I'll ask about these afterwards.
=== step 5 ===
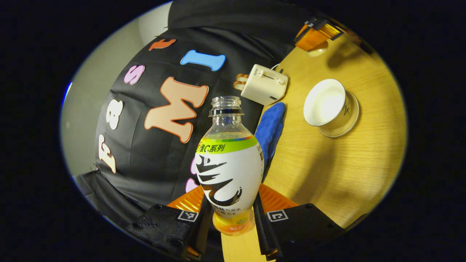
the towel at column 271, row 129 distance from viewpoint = 38.3 cm
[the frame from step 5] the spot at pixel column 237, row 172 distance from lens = 7.8 cm
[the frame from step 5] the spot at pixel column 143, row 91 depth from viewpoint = 54.4 cm
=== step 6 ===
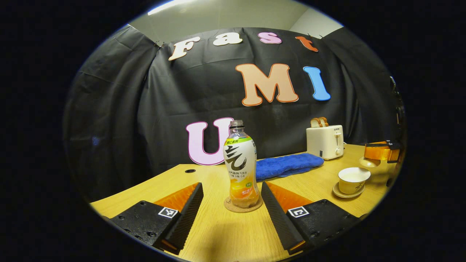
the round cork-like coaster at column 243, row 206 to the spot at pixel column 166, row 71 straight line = 104.3 cm
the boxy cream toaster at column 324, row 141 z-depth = 40.9 cm
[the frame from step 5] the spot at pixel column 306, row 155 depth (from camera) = 22.5 cm
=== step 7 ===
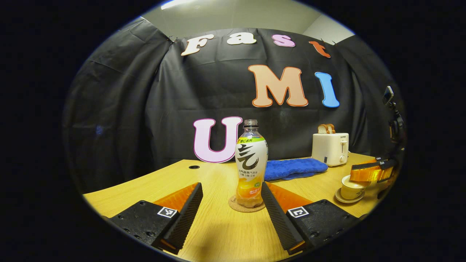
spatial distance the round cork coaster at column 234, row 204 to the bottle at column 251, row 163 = 13.7 cm
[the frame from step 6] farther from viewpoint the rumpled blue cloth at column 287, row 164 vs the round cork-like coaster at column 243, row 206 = The rumpled blue cloth
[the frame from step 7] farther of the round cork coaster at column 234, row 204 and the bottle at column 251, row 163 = The round cork coaster
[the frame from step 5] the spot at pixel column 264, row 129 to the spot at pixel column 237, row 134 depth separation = 34.4 cm
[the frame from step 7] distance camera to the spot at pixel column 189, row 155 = 70.6 cm
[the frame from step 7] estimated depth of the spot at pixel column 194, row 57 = 68.9 cm
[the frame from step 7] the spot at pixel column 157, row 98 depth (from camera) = 64.0 cm
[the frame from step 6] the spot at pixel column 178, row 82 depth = 69.2 cm
